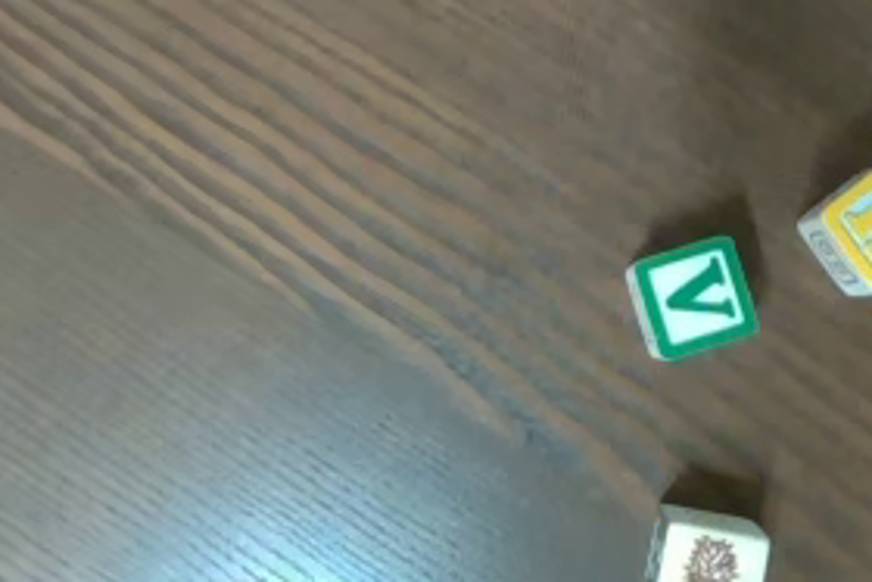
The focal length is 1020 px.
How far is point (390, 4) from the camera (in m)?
0.327
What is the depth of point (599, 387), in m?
0.323
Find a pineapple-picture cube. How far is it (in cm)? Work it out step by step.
Location: (708, 549)
Edge pixels: (648, 560), (764, 581)
Span in pixels = sqrt((764 - 648)^2 + (581 - 560)^2) = 118 px
Physical span: about 3.4 cm
Distance from the camera = focal length * physical span / span in pixels = 1020 * 3.4 / 118 = 29.4 cm
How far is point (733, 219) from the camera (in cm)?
32.7
